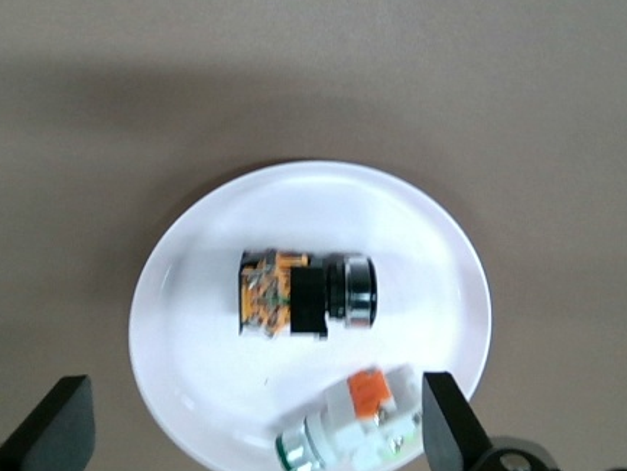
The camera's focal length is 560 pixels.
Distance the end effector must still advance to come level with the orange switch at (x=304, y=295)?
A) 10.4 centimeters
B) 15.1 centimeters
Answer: A
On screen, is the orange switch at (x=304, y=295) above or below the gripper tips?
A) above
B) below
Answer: A
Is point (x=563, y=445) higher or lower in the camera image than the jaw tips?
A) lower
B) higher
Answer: A
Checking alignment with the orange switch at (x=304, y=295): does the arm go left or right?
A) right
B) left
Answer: A
